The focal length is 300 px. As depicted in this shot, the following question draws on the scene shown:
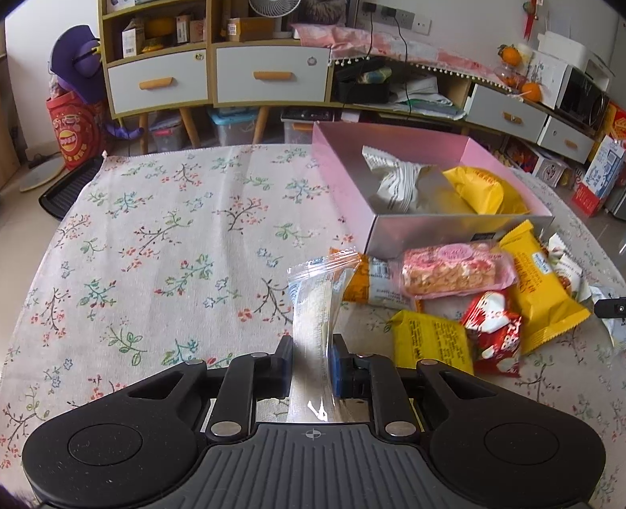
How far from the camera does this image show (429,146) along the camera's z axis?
384 mm

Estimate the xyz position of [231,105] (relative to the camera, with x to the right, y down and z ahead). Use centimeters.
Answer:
(-26.8, -49.3, 87.1)

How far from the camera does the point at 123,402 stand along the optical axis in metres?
0.059

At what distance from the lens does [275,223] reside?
0.267 m

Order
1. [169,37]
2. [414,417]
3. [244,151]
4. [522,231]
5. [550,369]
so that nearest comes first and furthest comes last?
[414,417] → [550,369] → [522,231] → [244,151] → [169,37]

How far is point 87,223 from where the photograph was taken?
24.9 cm

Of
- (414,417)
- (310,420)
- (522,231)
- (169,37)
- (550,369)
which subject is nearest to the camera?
(414,417)

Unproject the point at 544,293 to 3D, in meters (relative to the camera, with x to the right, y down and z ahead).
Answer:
(0.174, 0.027, 0.173)

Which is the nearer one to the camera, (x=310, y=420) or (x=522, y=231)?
(x=310, y=420)

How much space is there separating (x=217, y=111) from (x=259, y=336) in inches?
38.79

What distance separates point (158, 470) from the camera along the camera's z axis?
0.040 meters

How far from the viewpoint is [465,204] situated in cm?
31.7

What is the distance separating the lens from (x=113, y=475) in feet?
0.115

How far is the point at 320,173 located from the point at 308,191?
0.038 metres

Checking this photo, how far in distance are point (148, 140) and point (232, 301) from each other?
1.026 metres

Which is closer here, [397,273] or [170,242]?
[397,273]

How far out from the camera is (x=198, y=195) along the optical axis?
0.289 metres

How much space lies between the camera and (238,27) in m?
0.678

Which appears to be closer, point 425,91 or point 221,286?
point 221,286

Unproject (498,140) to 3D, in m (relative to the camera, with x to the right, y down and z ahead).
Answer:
(1.003, -0.634, 1.305)

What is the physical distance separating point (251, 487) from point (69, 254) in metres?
0.290

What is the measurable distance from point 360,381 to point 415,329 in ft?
0.314

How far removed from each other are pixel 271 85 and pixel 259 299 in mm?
855
